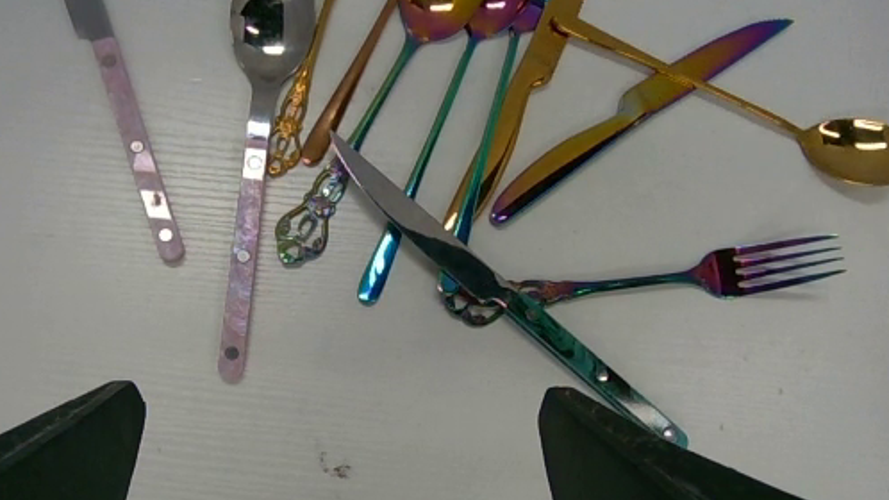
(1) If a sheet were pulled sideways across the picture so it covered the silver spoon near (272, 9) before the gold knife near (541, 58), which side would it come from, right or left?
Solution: Left.
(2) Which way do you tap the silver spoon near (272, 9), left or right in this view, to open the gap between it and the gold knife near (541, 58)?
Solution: Left.
